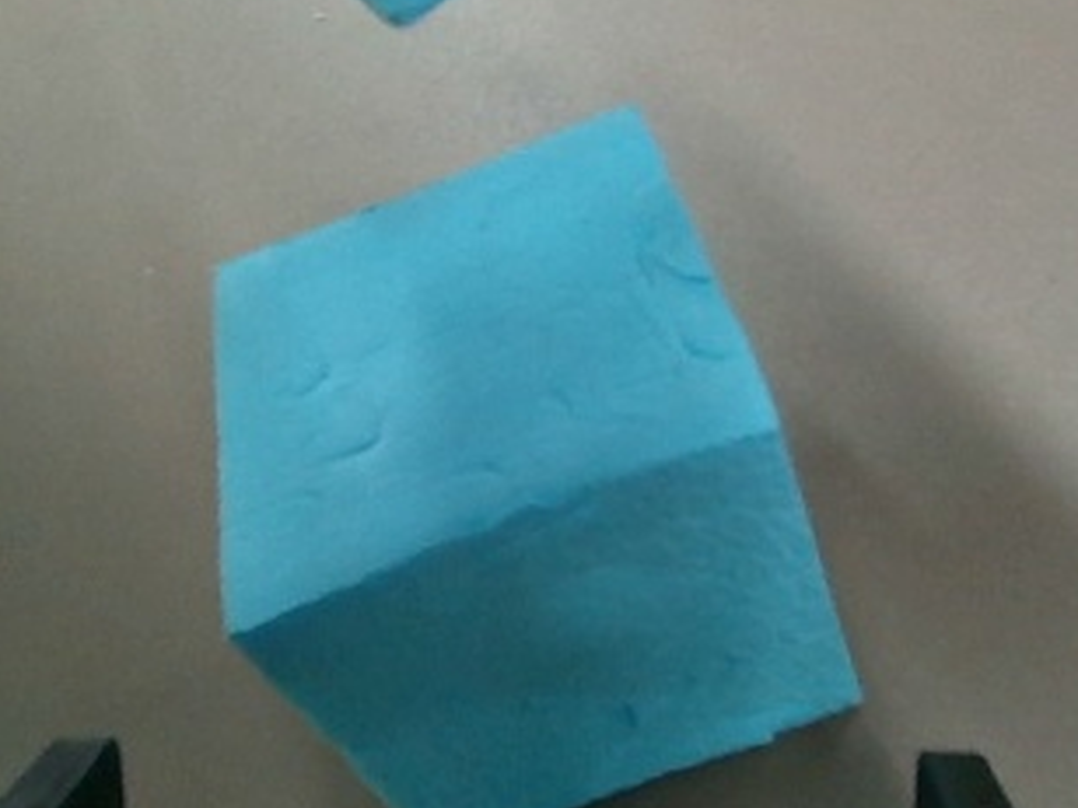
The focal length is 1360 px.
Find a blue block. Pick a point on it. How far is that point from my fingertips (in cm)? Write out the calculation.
Where the fingertips would meet: pixel (532, 778), depth: about 16.4 cm
Blue block: pixel (523, 561), depth: about 14.4 cm
Ahead = object depth - fingertip depth = 14.4 - 16.4 = -2.0 cm
Right of the fingertips: about 0.0 cm
Down from the fingertips: about -3.0 cm
Straight-line distance = sqrt(ahead^2 + right^2 + down^2) = sqrt((-2.0)^2 + 0.0^2 + (-3.0)^2) = 3.6 cm
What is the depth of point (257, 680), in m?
0.21
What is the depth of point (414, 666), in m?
0.15
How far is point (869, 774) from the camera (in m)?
0.17
